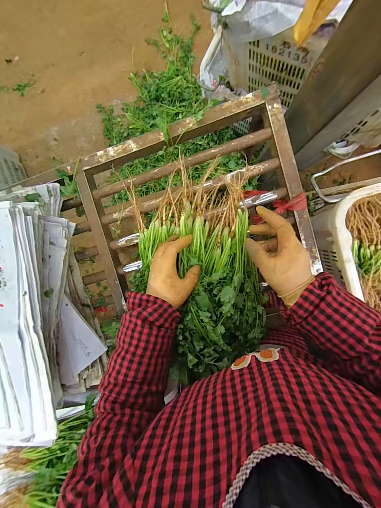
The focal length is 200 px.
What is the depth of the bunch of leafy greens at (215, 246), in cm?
38.5
